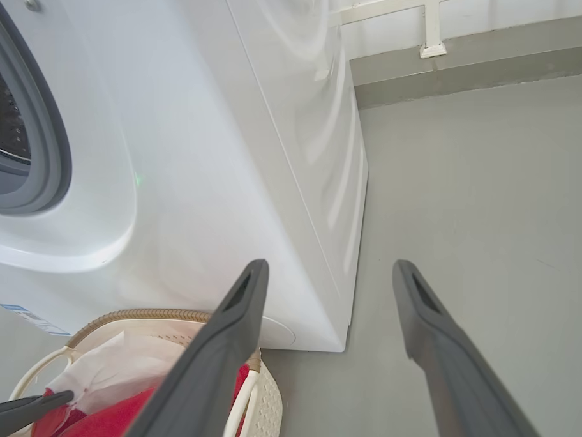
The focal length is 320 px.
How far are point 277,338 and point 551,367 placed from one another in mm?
352

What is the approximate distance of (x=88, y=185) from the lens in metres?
0.32

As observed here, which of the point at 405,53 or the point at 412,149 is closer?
the point at 412,149

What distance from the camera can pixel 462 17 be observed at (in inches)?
40.02

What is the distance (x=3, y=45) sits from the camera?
0.741 ft

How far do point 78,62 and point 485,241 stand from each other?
1.879 feet

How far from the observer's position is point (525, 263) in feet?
1.49

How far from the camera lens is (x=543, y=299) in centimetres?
40.4

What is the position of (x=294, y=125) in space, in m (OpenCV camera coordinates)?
(0.003, -0.085, 0.300)

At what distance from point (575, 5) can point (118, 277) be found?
4.665 ft

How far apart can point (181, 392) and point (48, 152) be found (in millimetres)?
309

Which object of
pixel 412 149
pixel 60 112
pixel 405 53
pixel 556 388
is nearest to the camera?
pixel 60 112

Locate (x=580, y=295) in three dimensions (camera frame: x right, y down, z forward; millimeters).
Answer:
(406, 106, 390)

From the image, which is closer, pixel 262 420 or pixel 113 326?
pixel 262 420

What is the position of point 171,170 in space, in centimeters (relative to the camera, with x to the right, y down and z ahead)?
(-8.9, -3.5, 24.8)

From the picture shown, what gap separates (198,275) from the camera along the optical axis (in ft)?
1.15

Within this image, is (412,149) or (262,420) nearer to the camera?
(262,420)

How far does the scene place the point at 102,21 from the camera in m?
0.18

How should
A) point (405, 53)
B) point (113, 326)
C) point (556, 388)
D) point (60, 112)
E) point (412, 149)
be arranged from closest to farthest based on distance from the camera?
point (60, 112) < point (556, 388) < point (113, 326) < point (412, 149) < point (405, 53)

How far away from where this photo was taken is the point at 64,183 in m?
0.32

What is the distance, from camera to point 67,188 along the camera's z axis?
1.079 feet

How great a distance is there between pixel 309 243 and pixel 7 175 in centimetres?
37.7

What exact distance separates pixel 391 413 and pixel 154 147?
1.288 ft
